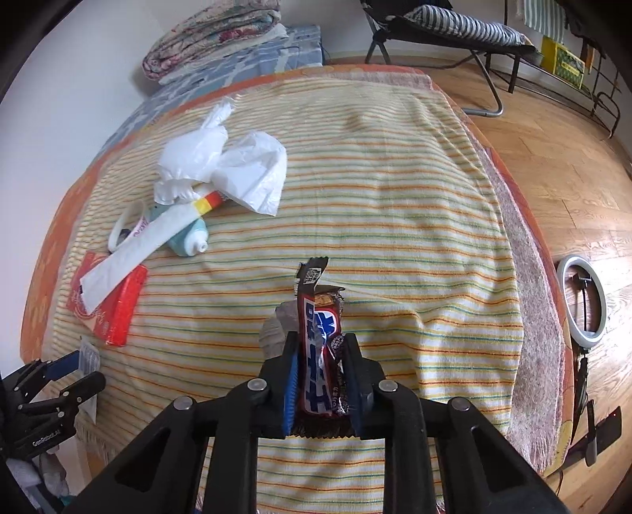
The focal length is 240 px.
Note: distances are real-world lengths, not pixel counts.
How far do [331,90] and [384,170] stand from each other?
181mm

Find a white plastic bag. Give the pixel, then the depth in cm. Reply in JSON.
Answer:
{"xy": [225, 170], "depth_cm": 17.3}

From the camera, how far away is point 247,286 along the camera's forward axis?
6.35 inches

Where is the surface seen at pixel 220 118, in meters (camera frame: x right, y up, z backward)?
(-0.091, 0.147, -0.180)

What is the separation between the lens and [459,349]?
12.2 cm

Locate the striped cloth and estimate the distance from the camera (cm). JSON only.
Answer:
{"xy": [395, 198], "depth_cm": 17.5}

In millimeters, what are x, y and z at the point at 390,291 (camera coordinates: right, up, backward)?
(44, -11, -145)

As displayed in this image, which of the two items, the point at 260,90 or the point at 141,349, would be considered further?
the point at 260,90

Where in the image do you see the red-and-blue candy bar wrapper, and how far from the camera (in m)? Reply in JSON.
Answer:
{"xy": [319, 356], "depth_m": 0.103}

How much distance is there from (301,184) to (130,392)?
23.4 cm

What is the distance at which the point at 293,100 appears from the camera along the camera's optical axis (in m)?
0.261

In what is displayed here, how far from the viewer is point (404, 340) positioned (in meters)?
0.126

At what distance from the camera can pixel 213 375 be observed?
0.140 metres

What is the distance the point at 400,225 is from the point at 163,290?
194mm

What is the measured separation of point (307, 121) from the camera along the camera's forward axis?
232 mm

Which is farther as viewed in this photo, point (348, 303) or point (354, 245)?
point (354, 245)

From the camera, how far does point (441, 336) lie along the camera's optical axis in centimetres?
12.4

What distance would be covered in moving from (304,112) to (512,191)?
0.801 feet

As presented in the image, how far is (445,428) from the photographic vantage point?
5.9 centimetres

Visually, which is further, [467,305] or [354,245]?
[354,245]
